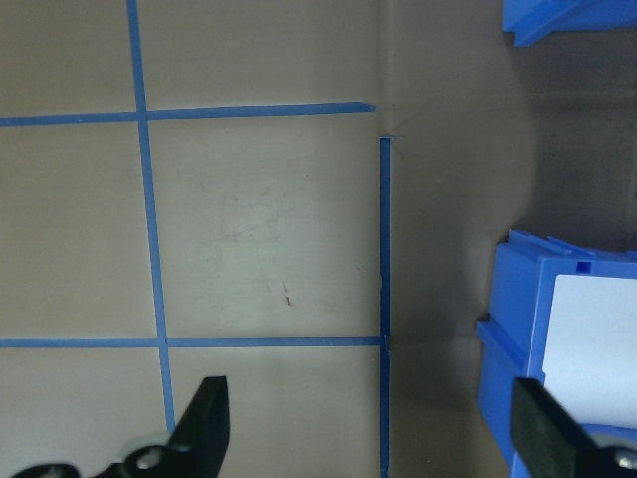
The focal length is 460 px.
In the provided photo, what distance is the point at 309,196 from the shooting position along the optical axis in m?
0.46

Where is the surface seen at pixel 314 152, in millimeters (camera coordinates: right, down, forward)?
(-9, -85, 454)

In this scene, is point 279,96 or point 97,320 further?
point 97,320

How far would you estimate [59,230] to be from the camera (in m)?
0.48

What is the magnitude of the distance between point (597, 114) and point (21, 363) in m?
0.65

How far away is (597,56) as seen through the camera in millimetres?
424

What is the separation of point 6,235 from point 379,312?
1.321 feet

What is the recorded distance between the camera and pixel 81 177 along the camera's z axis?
1.547 feet

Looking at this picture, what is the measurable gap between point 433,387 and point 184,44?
0.43m

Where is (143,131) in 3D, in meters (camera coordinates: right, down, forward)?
(-0.178, -0.107, 0.459)

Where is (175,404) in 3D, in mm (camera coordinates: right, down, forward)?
(-163, 183, 511)

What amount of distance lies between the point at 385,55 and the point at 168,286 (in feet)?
1.05

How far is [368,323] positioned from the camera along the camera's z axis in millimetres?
481

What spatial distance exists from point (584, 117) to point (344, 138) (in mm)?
227

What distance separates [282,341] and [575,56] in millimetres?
398

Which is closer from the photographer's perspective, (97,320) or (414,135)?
(414,135)

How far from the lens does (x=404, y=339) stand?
48.2 centimetres

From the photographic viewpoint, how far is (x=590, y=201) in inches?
17.60

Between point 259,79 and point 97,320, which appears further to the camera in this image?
point 97,320

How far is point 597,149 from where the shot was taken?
43.8 centimetres

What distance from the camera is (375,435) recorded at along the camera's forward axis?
50.3cm
